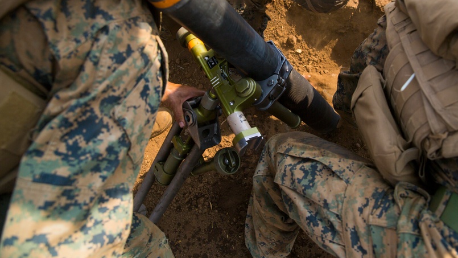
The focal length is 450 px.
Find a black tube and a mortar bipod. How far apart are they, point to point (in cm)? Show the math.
Black tube: at (308, 104), depth ≈ 130.0 cm
Mortar bipod: at (187, 154), depth ≈ 118.6 cm
Gap across the image ≈ 34.9 cm
Depth gap = 130.0 − 118.6 = 11.4 cm
Distance = √(gap across the image² + depth gap²) = √(34.9² + 11.4²) = 36.7 cm
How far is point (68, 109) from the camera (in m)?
0.786
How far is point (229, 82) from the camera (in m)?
1.064
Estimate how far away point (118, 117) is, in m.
0.826
